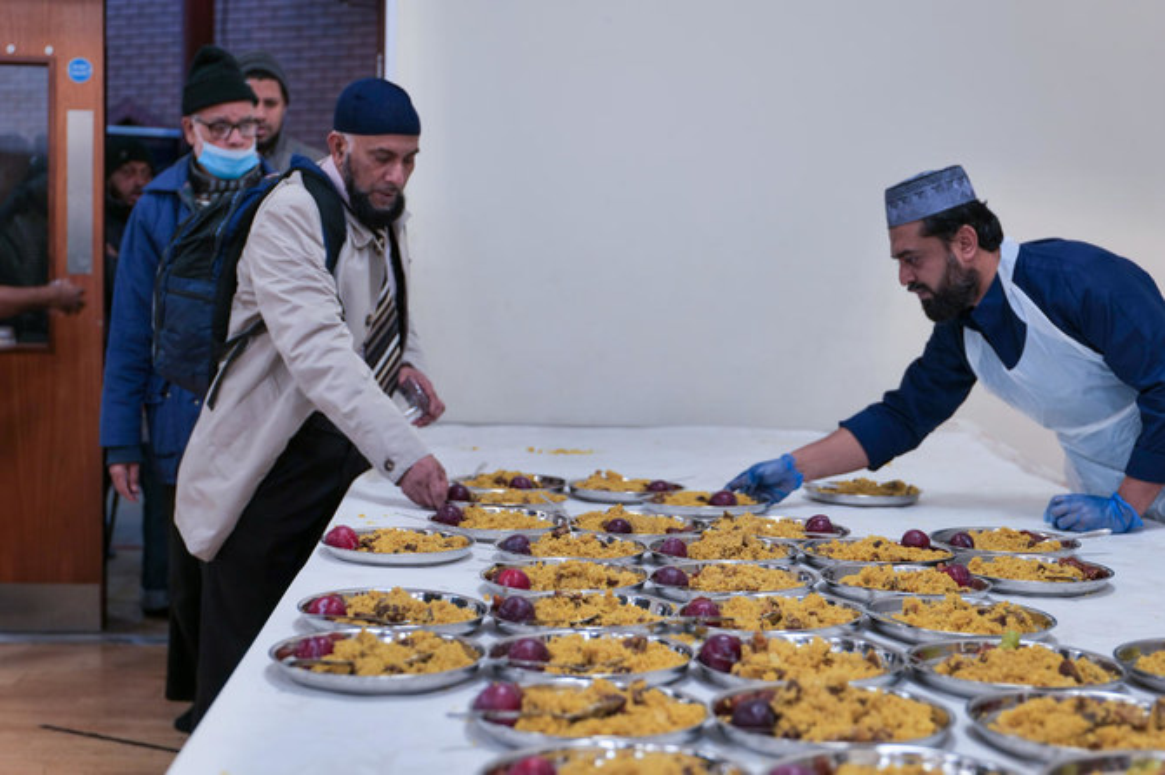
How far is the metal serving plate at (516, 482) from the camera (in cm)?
310.2
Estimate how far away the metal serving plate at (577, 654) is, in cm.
141.1
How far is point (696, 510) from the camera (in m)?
2.67
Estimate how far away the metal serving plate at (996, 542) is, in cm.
238.3
